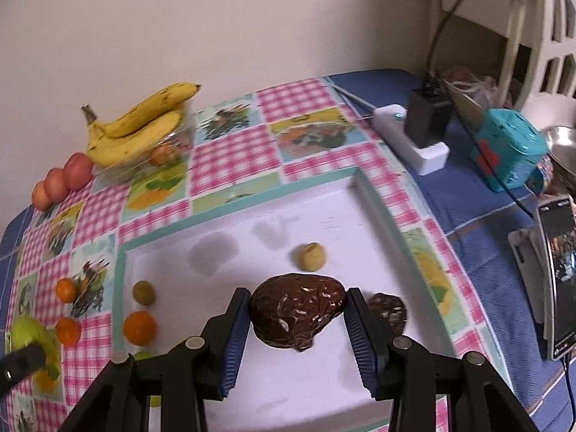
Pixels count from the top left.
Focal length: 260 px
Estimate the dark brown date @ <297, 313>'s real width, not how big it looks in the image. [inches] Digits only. 1.5
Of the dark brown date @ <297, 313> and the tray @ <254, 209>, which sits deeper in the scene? tray
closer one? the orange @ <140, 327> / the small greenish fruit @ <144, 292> orange
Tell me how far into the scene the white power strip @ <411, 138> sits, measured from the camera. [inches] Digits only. 10.8
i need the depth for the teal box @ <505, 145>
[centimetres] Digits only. 20.6
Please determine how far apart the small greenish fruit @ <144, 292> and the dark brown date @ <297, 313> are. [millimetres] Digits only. 198
